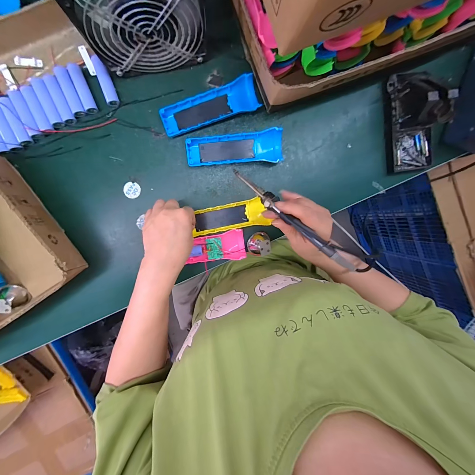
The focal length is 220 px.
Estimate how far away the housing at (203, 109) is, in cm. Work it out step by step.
Edges: (162, 121), (255, 90)
True size ≈ 15.7 cm
Apparent size = sqrt((255 - 162)^2 + (121 - 90)^2) = 98 px
Depth = focal length * true size / apparent size = 220 * 15.7 / 98 = 35.2 cm
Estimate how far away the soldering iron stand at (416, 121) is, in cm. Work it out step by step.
Edges: (420, 72), (420, 169)
True size ≈ 15.9 cm
Apparent size = 169 - 72 = 97 px
Depth = focal length * true size / apparent size = 220 * 15.9 / 97 = 36.1 cm
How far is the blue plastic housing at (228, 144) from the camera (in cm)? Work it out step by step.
Edges: (185, 148), (282, 144)
True size ≈ 15.8 cm
Apparent size = sqrt((282 - 185)^2 + (148 - 144)^2) = 97 px
Depth = focal length * true size / apparent size = 220 * 15.8 / 97 = 35.8 cm
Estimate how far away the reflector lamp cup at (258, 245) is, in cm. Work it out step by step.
Edges: (258, 231), (258, 255)
True size ≈ 4.1 cm
Apparent size = 255 - 231 = 24 px
Depth = focal length * true size / apparent size = 220 * 4.1 / 24 = 37.6 cm
